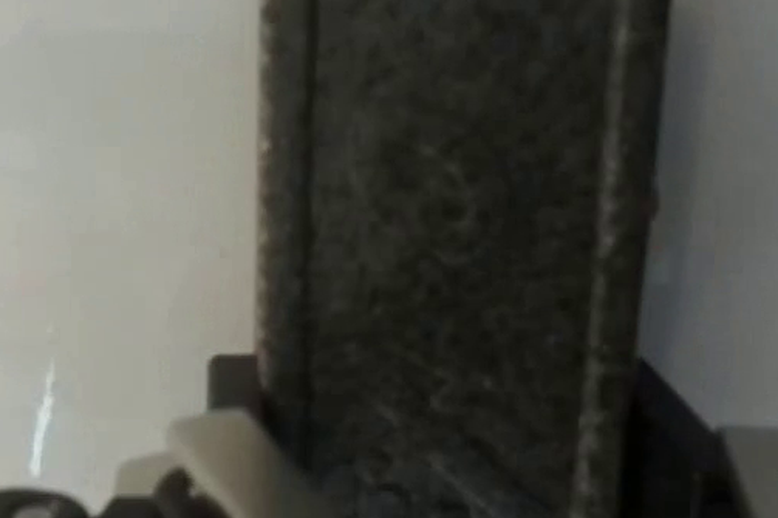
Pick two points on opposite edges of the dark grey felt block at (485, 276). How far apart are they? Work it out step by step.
Actual size ≈ 4.9 cm
Endpoints: (258, 257), (639, 289)
Apparent size = √((639 - 258)² + (289 - 257)²) = 382 px
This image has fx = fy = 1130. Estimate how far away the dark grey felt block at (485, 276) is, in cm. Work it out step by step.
Distance from the camera = focal length × actual size / apparent size = 1130 × 4.9 / 382 = 14.5 cm
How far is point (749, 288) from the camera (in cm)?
18.0
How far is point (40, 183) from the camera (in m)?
0.177
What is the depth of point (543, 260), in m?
0.145
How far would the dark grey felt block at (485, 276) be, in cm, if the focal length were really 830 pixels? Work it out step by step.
Distance from the camera = focal length × actual size / apparent size = 830 × 4.9 / 382 = 10.6 cm
